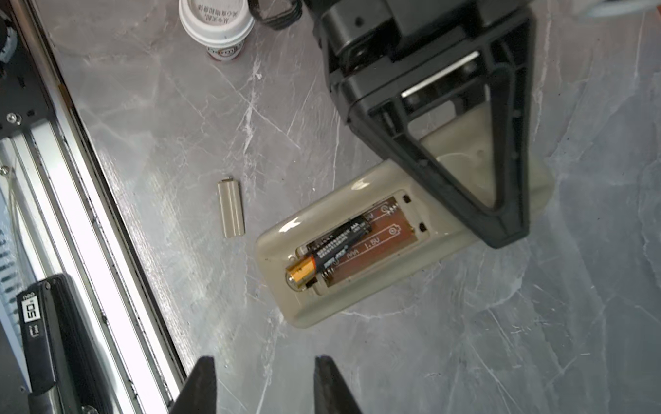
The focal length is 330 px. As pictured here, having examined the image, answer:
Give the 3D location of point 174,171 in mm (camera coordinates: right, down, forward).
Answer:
(-171, -36, 333)

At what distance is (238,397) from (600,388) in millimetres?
406

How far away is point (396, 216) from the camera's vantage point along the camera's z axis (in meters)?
0.154

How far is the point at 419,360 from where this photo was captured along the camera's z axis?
0.392 m

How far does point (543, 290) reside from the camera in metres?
0.433

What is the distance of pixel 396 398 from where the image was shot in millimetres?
383

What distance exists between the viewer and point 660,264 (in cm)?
47.3

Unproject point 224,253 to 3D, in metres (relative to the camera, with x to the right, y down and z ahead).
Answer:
(-0.116, 0.047, 0.343)

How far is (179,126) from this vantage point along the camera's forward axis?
1.102 ft

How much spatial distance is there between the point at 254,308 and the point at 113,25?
0.335 metres

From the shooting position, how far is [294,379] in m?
0.356

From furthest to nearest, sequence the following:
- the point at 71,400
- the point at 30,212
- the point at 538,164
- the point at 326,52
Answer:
the point at 30,212 > the point at 71,400 > the point at 538,164 > the point at 326,52

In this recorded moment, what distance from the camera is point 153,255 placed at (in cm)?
32.4

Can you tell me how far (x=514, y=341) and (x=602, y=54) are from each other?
0.351 meters

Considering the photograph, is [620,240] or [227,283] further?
[620,240]

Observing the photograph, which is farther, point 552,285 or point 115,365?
point 552,285

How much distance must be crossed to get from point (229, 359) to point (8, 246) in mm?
254

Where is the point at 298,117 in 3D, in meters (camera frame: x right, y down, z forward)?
(-0.040, -0.096, 0.370)

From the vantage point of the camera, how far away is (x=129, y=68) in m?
0.325

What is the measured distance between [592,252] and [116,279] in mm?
544

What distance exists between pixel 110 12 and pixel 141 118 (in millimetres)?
122

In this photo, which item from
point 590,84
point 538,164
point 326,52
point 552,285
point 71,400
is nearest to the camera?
point 326,52

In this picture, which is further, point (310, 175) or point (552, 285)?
point (552, 285)
